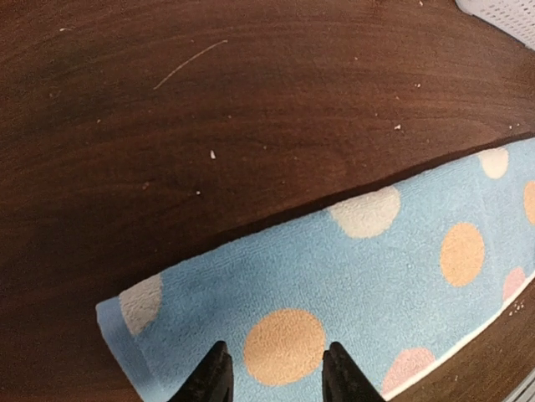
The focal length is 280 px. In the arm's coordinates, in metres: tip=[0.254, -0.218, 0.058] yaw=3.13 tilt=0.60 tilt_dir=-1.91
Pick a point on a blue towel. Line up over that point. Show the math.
Blue towel: pixel (398, 272)
Spot straight below the gripper: (260, 326)
Error right in the picture ≈ 0.083 m
Error up in the picture ≈ 0.024 m
Picture right, in the arm's axes = (cos(yaw), sin(yaw)) = (cos(3.13), sin(3.13)) = (-1.000, 0.012)
Picture up, in the arm's axes = (-sin(yaw), cos(yaw)) = (-0.012, -1.000)
Move = error right × picture right + error up × picture up = 0.083 × (-1.000, 0.012) + 0.024 × (-0.012, -1.000) = (-0.083, -0.023) m
Goal = tip + move = (0.254, -0.218) + (-0.083, -0.023) = (0.171, -0.241) m
Distance to move = √((-0.083)² + (-0.023)²) = 0.086 m
Already lined up (within 0.02 m)? 0.086 ≥ 0.02, so no
